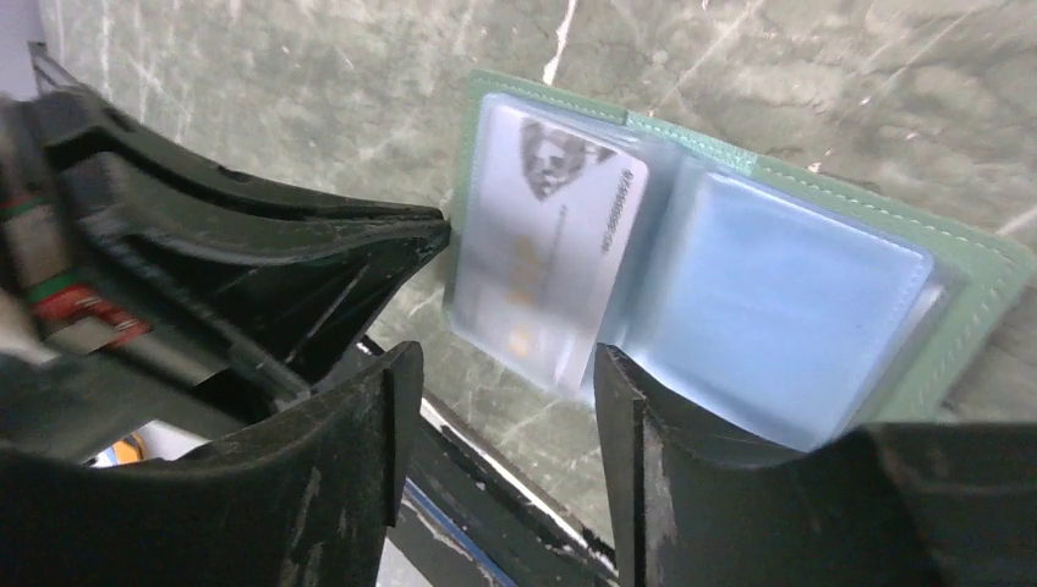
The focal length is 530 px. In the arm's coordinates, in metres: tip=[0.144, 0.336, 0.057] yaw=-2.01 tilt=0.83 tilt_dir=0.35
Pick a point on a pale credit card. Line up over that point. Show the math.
Pale credit card: at (555, 190)
Spot straight below the gripper: (574, 321)
Error right in the picture ≈ -0.007 m
Error up in the picture ≈ 0.042 m
Picture right, in the arm's axes = (cos(yaw), sin(yaw)) = (cos(-2.01), sin(-2.01)) = (-0.425, -0.905)
Picture up, in the arm's axes = (-sin(yaw), cos(yaw)) = (0.905, -0.425)
Move = error right * picture right + error up * picture up = -0.007 * (-0.425, -0.905) + 0.042 * (0.905, -0.425) = (0.041, -0.012) m
Goal = tip + move = (0.144, 0.336) + (0.041, -0.012) = (0.185, 0.324) m
Length of the move = sqrt(0.041^2 + (-0.012)^2) = 0.043 m
Lined up before the move (within 0.02 m)? 0.043 >= 0.02, so no
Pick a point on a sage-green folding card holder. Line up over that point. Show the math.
Sage-green folding card holder: at (923, 245)
Spot straight below the gripper: (574, 321)
Error right in the picture ≈ 0.087 m
Error up in the picture ≈ 0.035 m
Picture right, in the arm's axes = (cos(yaw), sin(yaw)) = (cos(-2.01), sin(-2.01)) = (-0.425, -0.905)
Picture up, in the arm's axes = (-sin(yaw), cos(yaw)) = (0.905, -0.425)
Move = error right * picture right + error up * picture up = 0.087 * (-0.425, -0.905) + 0.035 * (0.905, -0.425) = (-0.005, -0.094) m
Goal = tip + move = (0.144, 0.336) + (-0.005, -0.094) = (0.139, 0.242) m
Length of the move = sqrt((-0.005)^2 + (-0.094)^2) = 0.094 m
Lined up before the move (within 0.02 m)? 0.094 >= 0.02, so no
